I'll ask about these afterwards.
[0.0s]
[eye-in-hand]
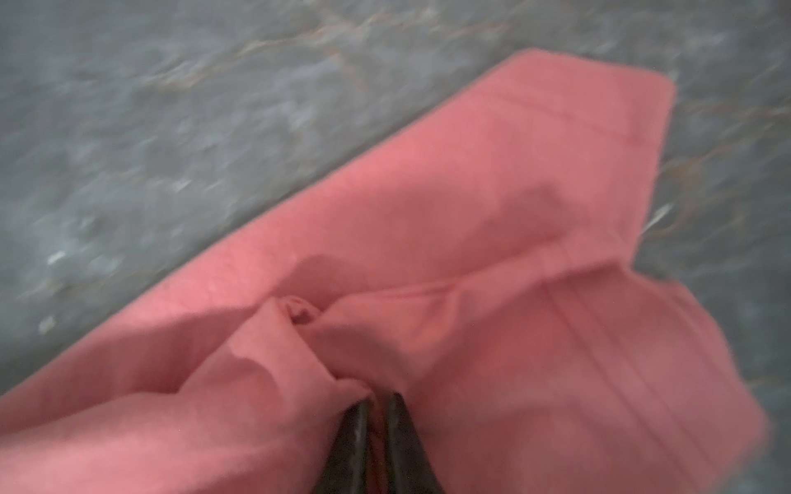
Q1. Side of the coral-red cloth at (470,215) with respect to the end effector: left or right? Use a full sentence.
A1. Relative to the end effector, the coral-red cloth at (470,215) falls on the right.

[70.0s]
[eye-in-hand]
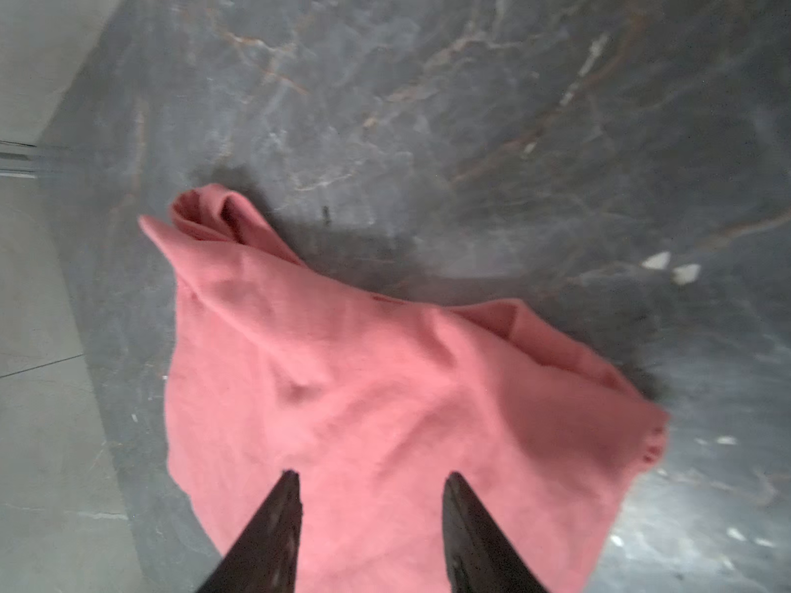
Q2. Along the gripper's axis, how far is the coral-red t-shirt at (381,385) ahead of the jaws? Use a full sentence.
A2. Counting only the direction the gripper points, the coral-red t-shirt at (381,385) is ahead of the jaw tips by 4.4 centimetres.

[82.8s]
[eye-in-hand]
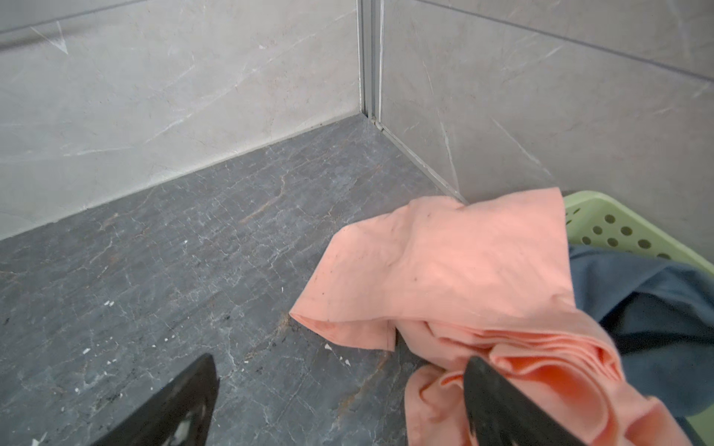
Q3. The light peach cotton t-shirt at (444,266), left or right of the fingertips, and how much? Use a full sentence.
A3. The TCP must translate sideways to align with the light peach cotton t-shirt at (444,266), by 7.9 centimetres to the right.

